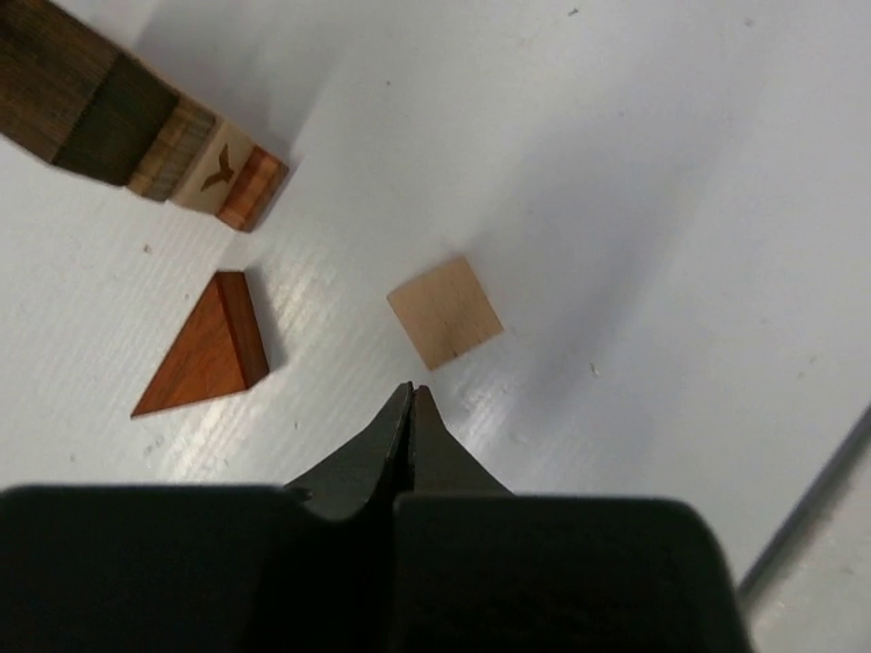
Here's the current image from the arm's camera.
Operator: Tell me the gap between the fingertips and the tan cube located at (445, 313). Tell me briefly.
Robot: The distance from the fingertips to the tan cube located at (445, 313) is 2.1 inches.
